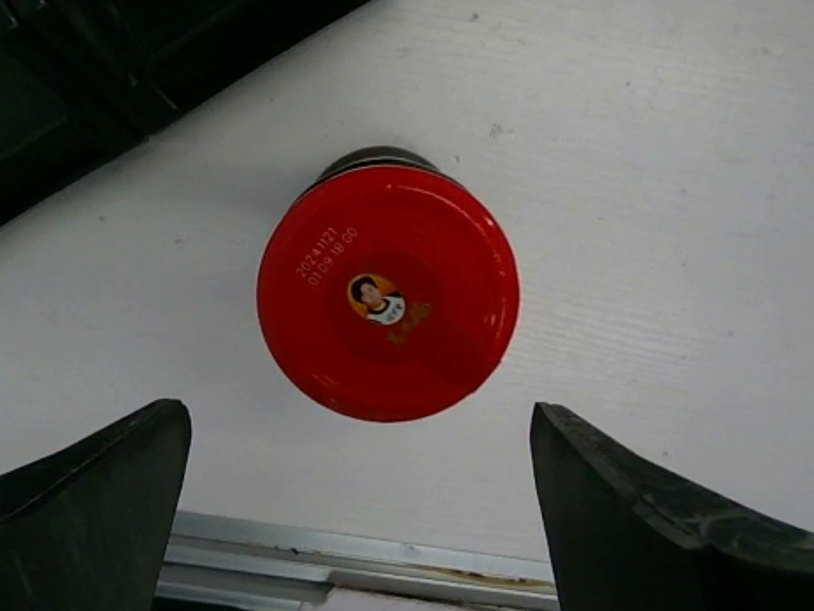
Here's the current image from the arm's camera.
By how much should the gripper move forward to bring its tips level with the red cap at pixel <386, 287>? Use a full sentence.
For the fingertips to be even with the red cap at pixel <386, 287>, the arm must advance 0.035m.
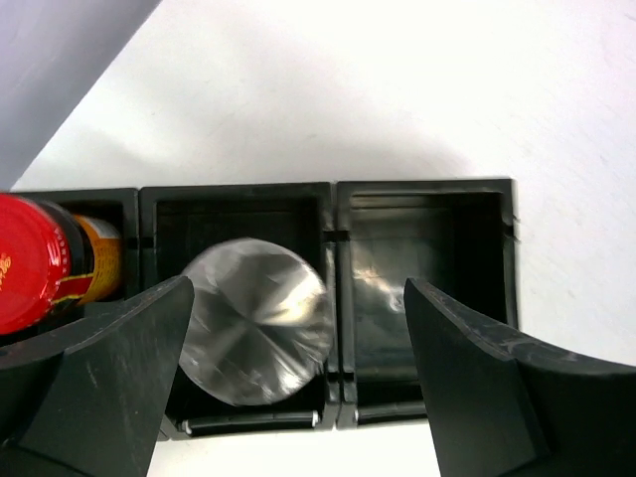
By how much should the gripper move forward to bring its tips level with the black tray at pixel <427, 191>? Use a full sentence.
For the fingertips to be even with the black tray at pixel <427, 191>, the arm must advance 0.102m.
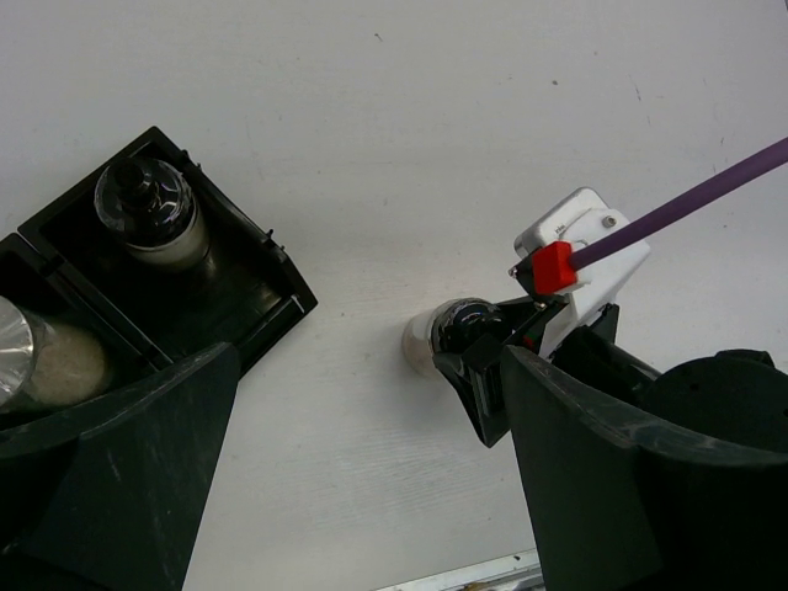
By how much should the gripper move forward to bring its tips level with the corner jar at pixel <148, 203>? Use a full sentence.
For the fingertips to be even with the corner jar at pixel <148, 203>, the arm must advance 0.156m.
